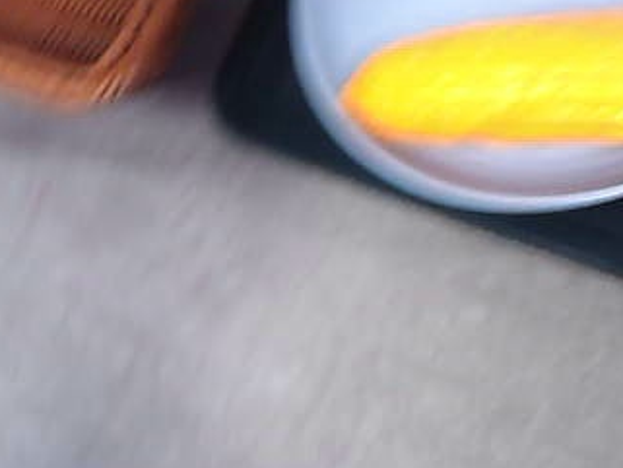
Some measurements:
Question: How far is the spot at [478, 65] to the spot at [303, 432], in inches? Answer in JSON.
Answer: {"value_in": 6.0}

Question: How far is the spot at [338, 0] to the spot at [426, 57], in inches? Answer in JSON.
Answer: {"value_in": 2.7}

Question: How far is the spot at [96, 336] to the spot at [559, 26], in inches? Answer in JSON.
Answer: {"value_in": 9.0}

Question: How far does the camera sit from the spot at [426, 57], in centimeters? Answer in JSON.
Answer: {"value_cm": 33.5}

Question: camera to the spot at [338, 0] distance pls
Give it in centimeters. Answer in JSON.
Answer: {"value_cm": 38.5}

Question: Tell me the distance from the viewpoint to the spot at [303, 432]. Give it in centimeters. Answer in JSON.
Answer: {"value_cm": 34.6}

